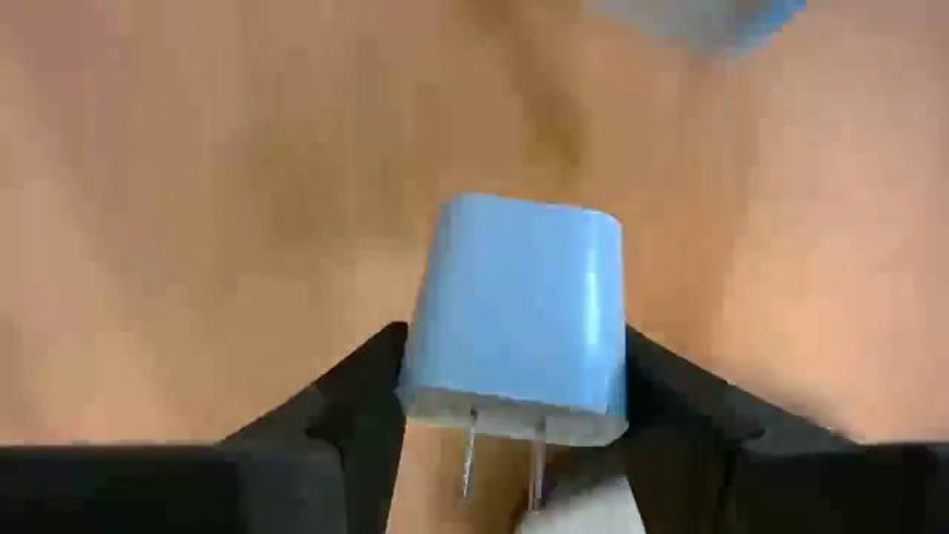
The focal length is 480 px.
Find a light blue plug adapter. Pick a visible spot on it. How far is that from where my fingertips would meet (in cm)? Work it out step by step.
Where the fingertips would meet: at (521, 350), depth ≈ 10.9 cm
Light blue plug adapter: at (516, 327), depth ≈ 8.0 cm
Ahead = object depth − fingertip depth = 8.0 − 10.9 = -2.9 cm
Right of the fingertips ≈ -0.4 cm
Down from the fingertips ≈ -0.9 cm
Total distance = √(ahead² + right² + down²) = √((-2.9)² + (-0.4)² + (-0.9)²) = 3.1 cm
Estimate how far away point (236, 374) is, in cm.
17.3
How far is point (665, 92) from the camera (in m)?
0.14
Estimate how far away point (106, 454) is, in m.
0.03
